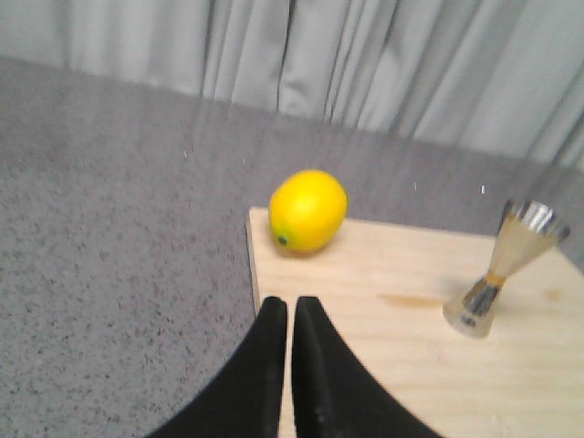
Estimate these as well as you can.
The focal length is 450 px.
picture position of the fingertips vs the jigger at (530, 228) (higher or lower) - lower
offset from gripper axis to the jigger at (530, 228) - right 17.1 cm, down 5.9 cm
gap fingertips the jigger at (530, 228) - 26.4 cm
